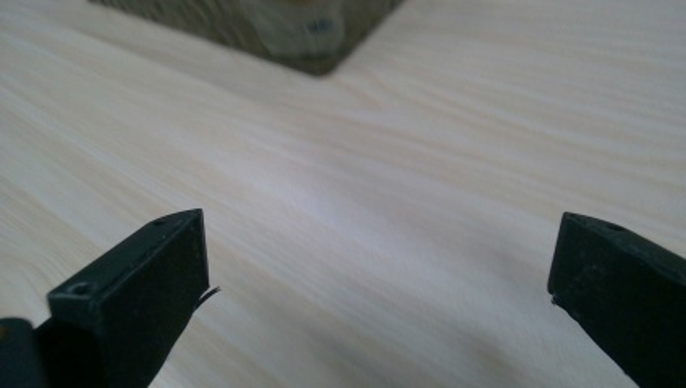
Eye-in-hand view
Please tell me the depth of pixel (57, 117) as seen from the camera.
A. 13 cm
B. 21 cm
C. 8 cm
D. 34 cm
B.
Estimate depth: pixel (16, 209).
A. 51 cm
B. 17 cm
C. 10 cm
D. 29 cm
B.
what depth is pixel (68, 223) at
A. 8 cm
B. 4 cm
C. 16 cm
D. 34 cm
C.
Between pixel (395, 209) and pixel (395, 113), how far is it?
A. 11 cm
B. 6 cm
B.
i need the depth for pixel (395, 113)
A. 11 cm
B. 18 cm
B.
